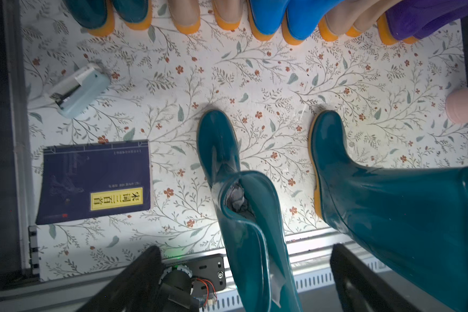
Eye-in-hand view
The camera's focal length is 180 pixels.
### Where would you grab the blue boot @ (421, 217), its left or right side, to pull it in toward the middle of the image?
Left

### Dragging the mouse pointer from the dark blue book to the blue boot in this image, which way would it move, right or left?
Right

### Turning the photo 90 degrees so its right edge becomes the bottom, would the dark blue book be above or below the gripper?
Above

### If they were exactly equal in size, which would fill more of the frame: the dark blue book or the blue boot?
The blue boot

